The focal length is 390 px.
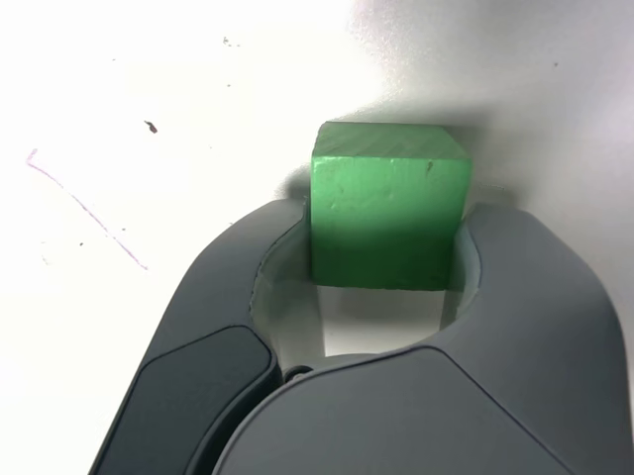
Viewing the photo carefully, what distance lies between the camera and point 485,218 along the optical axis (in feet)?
0.32

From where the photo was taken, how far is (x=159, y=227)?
0.16 meters

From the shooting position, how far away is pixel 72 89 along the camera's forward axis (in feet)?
0.44

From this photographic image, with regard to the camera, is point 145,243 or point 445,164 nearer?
point 445,164

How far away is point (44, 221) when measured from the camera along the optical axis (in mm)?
162

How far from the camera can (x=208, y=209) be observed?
15.0 centimetres

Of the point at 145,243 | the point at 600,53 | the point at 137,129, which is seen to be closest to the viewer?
the point at 600,53

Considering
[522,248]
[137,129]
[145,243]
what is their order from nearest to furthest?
[522,248] → [137,129] → [145,243]

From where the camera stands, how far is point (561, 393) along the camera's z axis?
5.5 cm

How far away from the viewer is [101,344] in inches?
7.70

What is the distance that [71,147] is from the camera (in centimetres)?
14.4

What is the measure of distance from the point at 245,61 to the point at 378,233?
0.233 ft

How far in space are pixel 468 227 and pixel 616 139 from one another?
0.07 metres

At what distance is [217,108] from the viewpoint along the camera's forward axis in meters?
0.13

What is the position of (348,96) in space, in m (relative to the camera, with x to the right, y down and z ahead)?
(0.011, -0.046, 0.125)

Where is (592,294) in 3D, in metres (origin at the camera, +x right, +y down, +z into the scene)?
(0.052, 0.010, 0.071)

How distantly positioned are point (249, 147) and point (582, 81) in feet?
0.35

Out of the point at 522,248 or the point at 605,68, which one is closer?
the point at 522,248

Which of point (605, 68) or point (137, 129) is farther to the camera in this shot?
point (137, 129)

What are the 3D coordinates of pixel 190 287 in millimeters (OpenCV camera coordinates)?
(-28, 11, 86)

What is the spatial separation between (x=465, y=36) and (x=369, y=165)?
0.182 feet

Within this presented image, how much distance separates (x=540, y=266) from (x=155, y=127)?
12.7cm

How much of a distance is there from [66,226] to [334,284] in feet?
0.40
